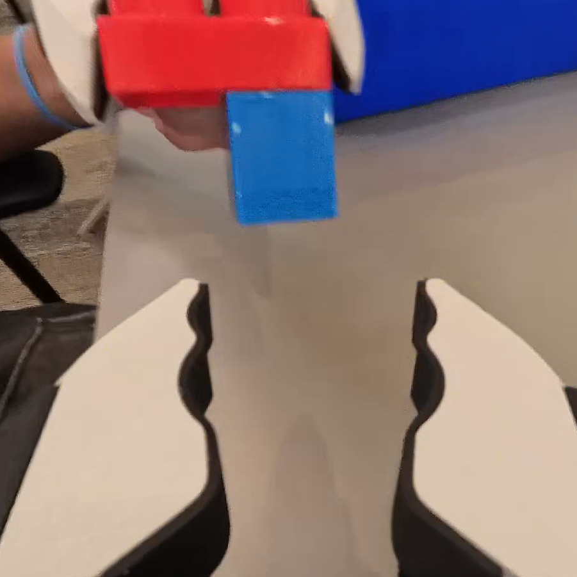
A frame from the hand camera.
(1) How far is the blue bin @ (534, 0) to pixel (294, 265)? Round it.
Solution: 9 inches
(2) Next: depth of the blue bin @ (534, 0) minus depth of the blue block @ (282, 157). Round it.
Solution: 7 inches
(3) Based on this photo, what's the distance between pixel (435, 88) and pixel (313, 439)? Round it.
Solution: 11 inches
(4) am i right that pixel (313, 439) is further from camera than pixel (553, 479)
Solution: yes
(5) Find the distance between pixel (294, 265) and the camera. Round it.
Solution: 12 inches
